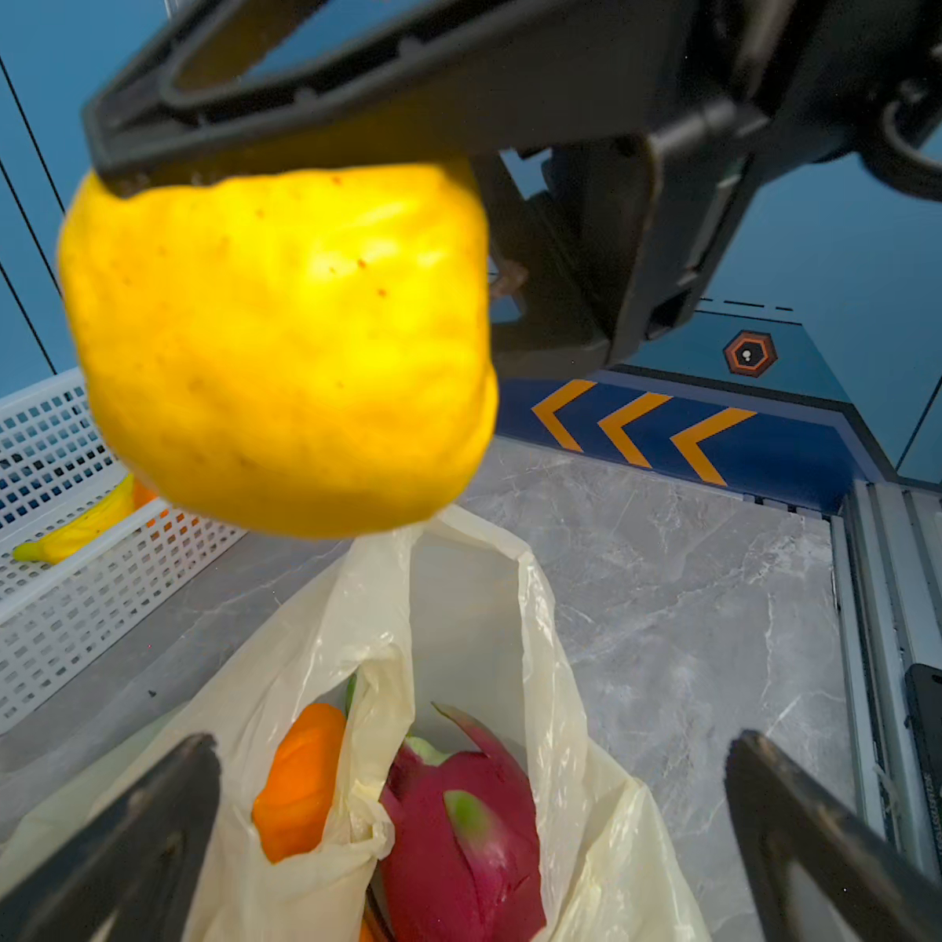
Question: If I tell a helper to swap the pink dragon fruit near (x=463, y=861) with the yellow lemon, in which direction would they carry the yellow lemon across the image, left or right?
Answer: Right.

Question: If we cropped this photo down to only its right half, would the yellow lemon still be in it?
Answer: No.

